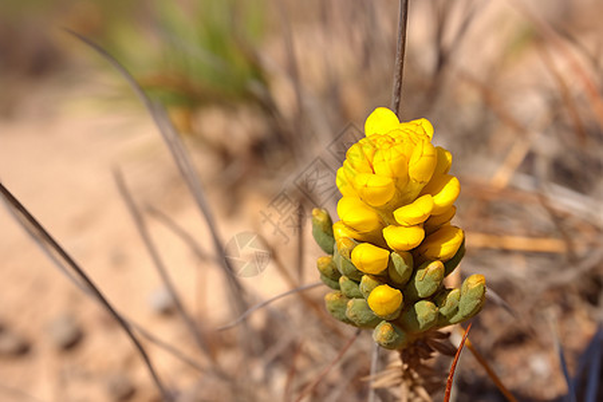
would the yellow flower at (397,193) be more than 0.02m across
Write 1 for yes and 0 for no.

1

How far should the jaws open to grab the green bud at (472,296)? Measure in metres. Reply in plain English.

The estimated width of the green bud at (472,296) is 0.006m.

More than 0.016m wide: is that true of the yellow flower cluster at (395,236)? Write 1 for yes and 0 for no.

1

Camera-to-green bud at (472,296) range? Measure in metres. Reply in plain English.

The range from the camera to the green bud at (472,296) is 0.190m.

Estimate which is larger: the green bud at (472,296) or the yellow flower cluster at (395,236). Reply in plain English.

Size-wise, of the green bud at (472,296) and the yellow flower cluster at (395,236), the bigger one is the yellow flower cluster.

